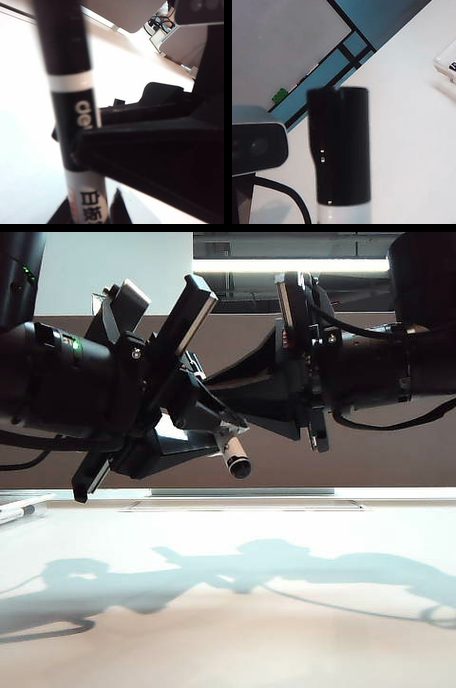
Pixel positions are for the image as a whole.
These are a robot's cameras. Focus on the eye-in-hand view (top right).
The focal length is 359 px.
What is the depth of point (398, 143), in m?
0.434
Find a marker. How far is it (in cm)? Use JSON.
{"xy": [339, 213], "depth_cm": 9.7}
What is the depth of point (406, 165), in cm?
39.0
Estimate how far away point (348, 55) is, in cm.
274.0
